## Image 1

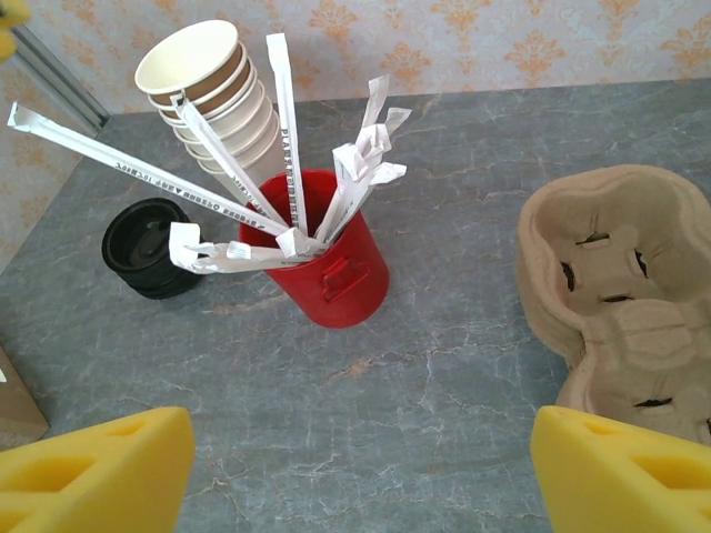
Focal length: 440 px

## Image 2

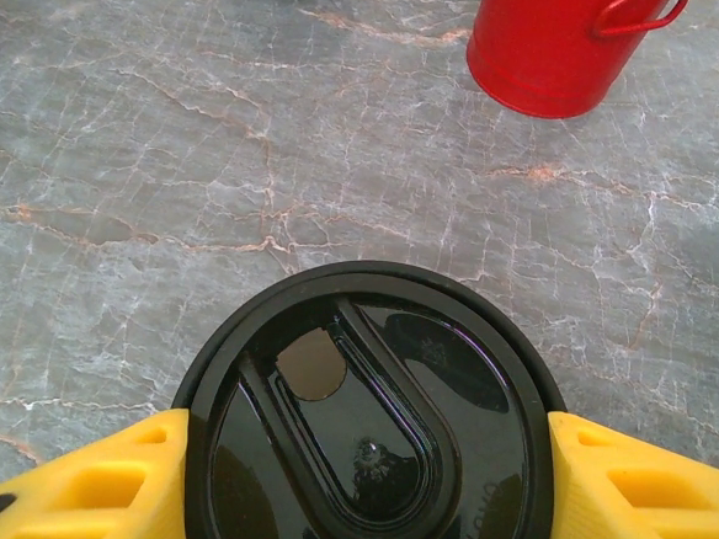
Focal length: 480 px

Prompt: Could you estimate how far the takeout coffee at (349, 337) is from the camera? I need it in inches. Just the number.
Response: 4.0

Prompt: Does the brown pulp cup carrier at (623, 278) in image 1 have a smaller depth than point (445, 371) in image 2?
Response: Nope

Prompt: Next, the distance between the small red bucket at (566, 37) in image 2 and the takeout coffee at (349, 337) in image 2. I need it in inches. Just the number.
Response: 8.1

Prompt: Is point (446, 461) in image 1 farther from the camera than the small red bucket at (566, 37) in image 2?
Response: Yep

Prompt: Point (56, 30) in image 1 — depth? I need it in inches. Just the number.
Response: 24.5

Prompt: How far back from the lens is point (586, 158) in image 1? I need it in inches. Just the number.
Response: 16.4

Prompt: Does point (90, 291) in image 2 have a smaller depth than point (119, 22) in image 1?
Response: Yep

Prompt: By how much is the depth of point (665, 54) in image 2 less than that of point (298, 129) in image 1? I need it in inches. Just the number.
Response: 10.3

